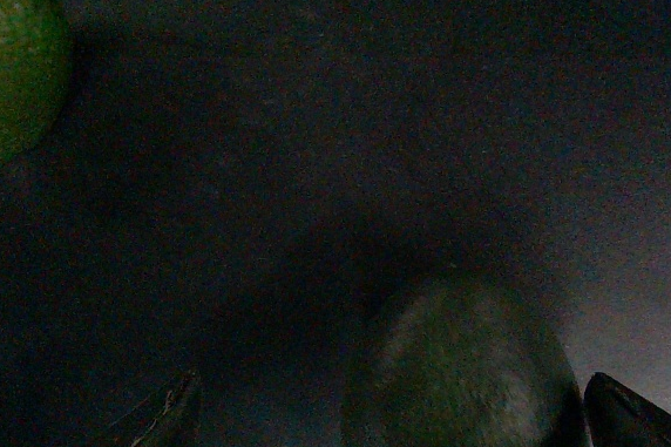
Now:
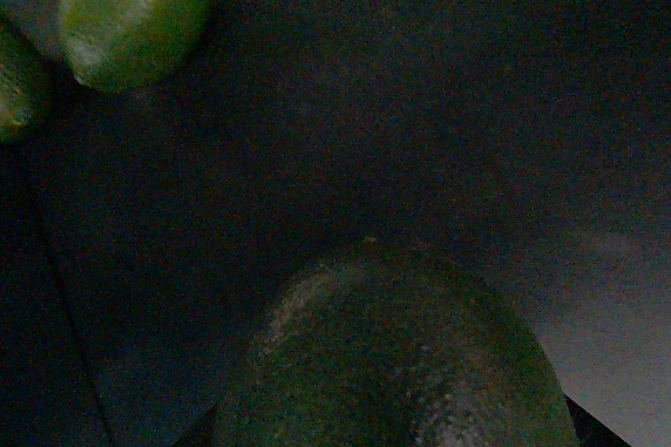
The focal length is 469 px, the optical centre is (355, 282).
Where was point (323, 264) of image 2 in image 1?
moved
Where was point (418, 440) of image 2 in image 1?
moved
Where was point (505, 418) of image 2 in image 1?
on the gripper
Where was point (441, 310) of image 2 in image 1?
moved
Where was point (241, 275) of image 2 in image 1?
[214, 352]
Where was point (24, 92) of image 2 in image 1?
out of view
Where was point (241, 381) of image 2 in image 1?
on the gripper
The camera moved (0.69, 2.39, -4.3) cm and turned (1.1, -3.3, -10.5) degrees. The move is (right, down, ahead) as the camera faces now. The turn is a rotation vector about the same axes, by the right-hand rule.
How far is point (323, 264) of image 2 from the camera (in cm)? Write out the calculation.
In image 1: it moved, so can't triangulate
Estimated depth ≈ 7.4 cm
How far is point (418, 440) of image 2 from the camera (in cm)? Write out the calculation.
In image 1: it moved, so can't triangulate
Estimated depth ≈ 5.8 cm
